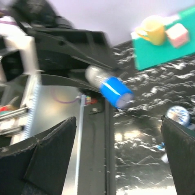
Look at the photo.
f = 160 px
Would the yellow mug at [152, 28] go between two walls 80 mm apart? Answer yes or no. no
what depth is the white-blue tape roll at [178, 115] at about 481 mm
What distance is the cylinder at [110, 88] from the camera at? about 189 mm
